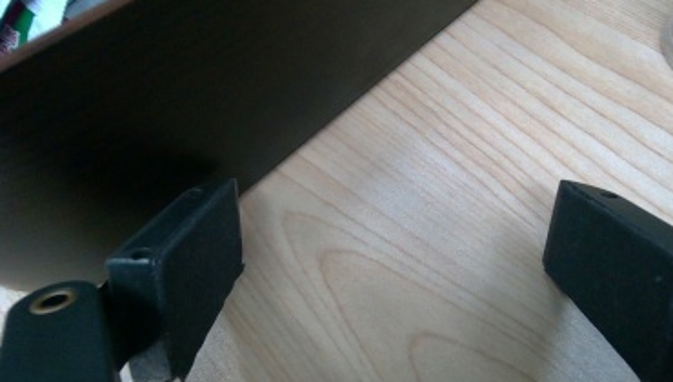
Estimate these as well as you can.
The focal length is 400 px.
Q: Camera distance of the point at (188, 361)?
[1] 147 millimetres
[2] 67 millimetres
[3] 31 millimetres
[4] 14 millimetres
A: [2]
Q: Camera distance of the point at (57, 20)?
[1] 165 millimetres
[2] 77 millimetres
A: [2]
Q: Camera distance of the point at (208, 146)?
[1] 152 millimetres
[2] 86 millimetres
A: [2]
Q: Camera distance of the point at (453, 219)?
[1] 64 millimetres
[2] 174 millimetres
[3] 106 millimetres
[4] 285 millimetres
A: [3]
